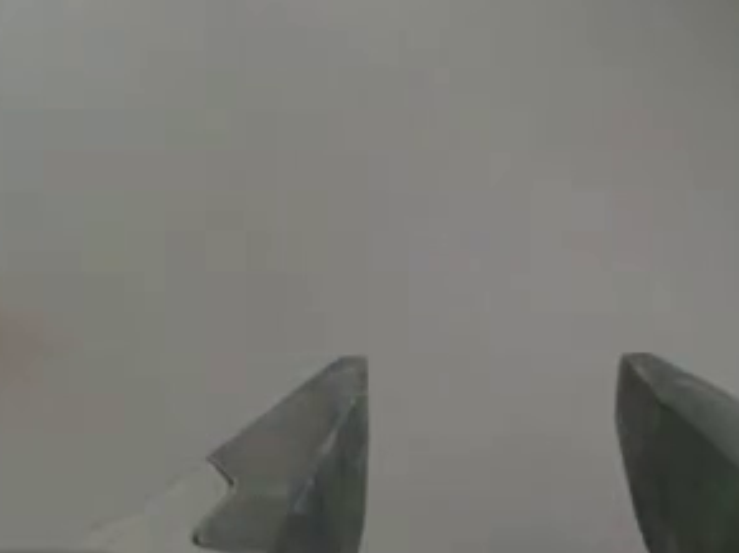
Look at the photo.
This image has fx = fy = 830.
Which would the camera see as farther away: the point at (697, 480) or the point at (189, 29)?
the point at (189, 29)
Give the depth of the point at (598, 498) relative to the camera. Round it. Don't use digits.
twenty-four centimetres
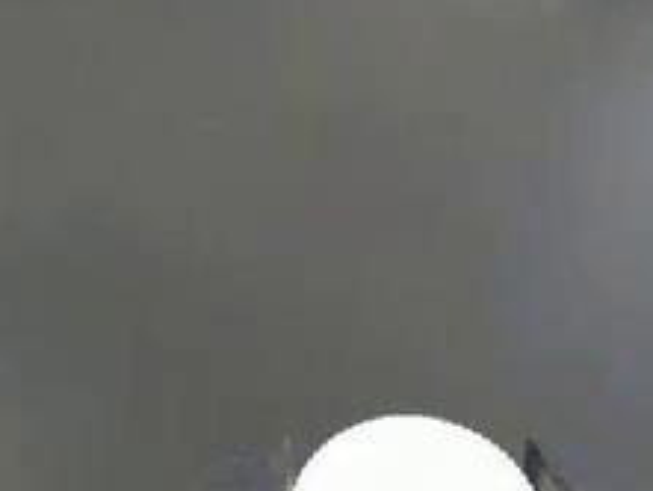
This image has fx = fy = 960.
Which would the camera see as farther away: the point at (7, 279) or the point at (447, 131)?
the point at (447, 131)
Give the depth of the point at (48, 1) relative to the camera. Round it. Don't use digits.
twenty-seven centimetres
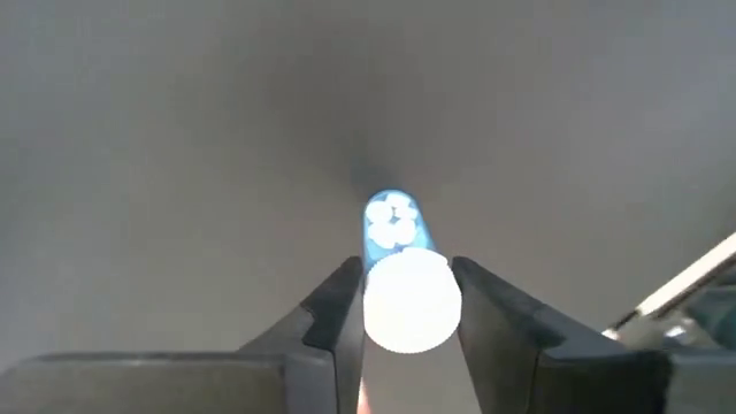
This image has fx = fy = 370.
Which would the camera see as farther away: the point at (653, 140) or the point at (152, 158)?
the point at (653, 140)
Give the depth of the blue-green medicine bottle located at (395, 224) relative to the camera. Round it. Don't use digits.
thirteen centimetres
